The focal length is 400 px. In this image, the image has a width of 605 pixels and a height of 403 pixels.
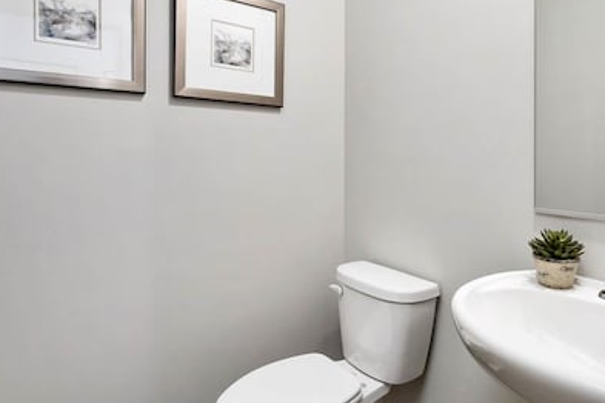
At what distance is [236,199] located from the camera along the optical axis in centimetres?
161

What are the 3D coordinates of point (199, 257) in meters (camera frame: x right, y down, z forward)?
(-0.36, 0.20, 1.56)

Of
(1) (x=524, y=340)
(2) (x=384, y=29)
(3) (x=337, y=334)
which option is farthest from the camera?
(3) (x=337, y=334)

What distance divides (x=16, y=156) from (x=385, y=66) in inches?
49.1

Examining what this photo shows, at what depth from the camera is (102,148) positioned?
1.36 metres

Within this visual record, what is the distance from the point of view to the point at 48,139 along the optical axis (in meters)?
1.29

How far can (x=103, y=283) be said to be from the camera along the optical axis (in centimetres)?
141

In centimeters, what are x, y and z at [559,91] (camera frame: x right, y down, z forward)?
(71, -30, 102)

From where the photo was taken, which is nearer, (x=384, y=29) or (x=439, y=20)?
(x=439, y=20)

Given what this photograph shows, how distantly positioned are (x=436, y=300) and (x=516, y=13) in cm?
97

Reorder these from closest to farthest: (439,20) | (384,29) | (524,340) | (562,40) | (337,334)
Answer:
1. (524,340)
2. (562,40)
3. (439,20)
4. (384,29)
5. (337,334)

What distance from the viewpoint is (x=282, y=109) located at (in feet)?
5.46

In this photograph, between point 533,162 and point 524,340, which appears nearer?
point 524,340

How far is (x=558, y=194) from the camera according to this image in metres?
1.03

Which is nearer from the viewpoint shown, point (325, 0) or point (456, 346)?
point (456, 346)

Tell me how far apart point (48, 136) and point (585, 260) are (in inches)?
61.1

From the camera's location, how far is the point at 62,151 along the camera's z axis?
1310mm

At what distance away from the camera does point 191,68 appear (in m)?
1.46

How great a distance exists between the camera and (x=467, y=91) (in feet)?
4.05

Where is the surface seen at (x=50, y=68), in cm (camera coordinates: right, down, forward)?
(-73, -40, 126)

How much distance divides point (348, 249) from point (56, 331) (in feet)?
3.57

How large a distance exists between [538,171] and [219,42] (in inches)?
46.1

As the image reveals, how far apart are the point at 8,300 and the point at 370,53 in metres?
1.47
